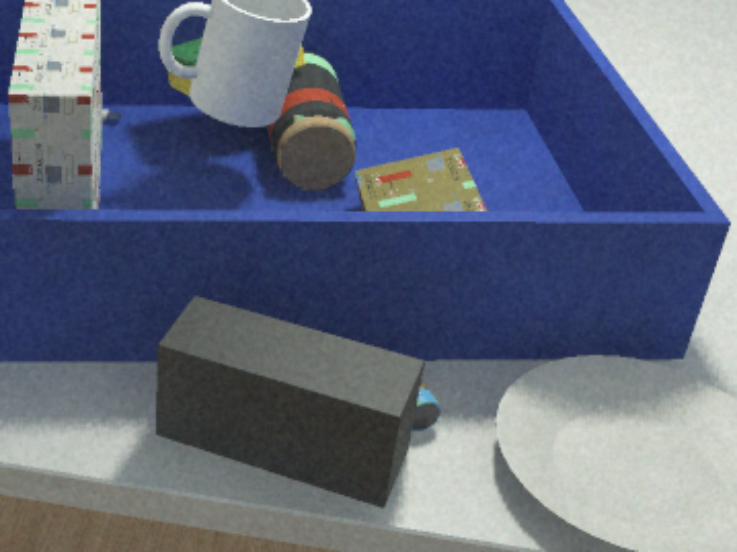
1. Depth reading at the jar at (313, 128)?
39.6 inches
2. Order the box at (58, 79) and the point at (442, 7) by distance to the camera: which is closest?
the box at (58, 79)
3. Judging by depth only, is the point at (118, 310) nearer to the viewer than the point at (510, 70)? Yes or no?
yes
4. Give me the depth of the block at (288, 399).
28.6 inches
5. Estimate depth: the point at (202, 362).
28.8 inches
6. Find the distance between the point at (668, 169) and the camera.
35.9 inches
